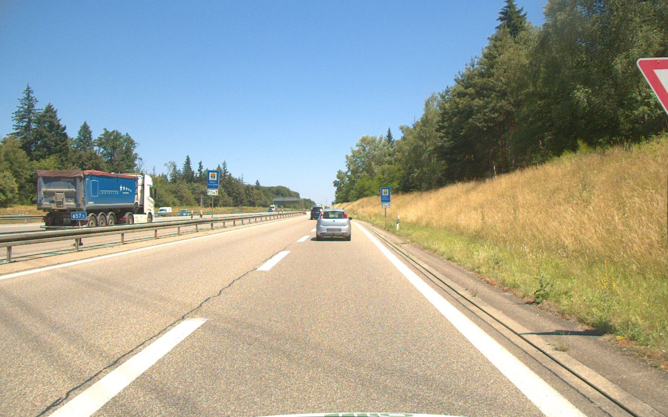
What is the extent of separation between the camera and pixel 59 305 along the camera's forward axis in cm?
906

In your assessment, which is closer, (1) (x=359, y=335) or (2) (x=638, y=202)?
(1) (x=359, y=335)

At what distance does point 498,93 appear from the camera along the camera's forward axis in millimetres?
51568

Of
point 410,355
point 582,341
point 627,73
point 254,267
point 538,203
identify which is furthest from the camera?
point 627,73

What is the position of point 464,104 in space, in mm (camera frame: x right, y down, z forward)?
(12099, -9297, 54371)

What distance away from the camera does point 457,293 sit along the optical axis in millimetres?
10341

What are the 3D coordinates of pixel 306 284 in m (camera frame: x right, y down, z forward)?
(-0.66, 1.53, 11.34)

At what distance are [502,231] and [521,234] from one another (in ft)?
4.79

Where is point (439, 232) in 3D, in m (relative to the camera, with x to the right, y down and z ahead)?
(4.55, 1.18, 25.62)

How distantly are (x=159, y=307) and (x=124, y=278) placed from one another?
13.6 ft

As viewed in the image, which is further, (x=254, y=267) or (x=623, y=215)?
(x=254, y=267)

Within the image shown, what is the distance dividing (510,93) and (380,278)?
37.3m

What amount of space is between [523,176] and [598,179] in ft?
27.9

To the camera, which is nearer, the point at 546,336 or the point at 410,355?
the point at 410,355

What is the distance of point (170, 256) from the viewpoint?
696 inches

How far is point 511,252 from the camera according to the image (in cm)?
1501

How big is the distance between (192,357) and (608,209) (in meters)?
11.6

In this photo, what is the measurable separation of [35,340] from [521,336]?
229 inches

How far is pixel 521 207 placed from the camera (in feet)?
64.1

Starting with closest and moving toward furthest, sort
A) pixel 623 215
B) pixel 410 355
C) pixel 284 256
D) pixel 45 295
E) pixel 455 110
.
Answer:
1. pixel 410 355
2. pixel 45 295
3. pixel 623 215
4. pixel 284 256
5. pixel 455 110

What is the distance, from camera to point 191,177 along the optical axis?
3926 centimetres

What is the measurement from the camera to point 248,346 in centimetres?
632

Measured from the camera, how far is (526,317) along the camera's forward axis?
782 cm
